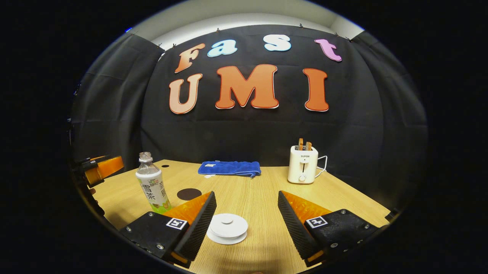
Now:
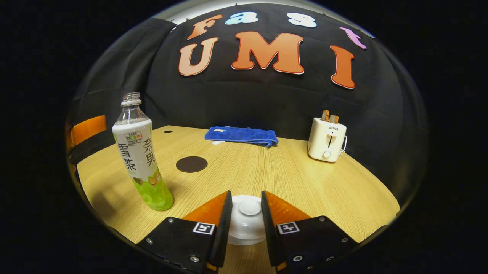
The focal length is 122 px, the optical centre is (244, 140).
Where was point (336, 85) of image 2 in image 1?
[310, 111]
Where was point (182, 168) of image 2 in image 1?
[181, 197]
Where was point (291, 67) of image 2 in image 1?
[267, 102]
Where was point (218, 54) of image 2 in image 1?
[203, 92]
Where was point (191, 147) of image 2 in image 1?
[187, 180]
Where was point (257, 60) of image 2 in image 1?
[237, 98]
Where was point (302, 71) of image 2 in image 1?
[277, 105]
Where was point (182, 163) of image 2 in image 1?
[182, 194]
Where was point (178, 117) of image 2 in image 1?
[172, 151]
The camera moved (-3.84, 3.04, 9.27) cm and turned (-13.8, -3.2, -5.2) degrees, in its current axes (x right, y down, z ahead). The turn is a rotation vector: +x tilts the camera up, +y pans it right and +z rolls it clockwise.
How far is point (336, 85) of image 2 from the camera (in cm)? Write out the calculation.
In image 1: (310, 111)
Lens distortion: too large to triangulate
Depth ≈ 43.2 cm
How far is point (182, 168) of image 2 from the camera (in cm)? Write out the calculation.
In image 1: (181, 197)
Lens distortion: too large to triangulate
Depth ≈ 27.8 cm
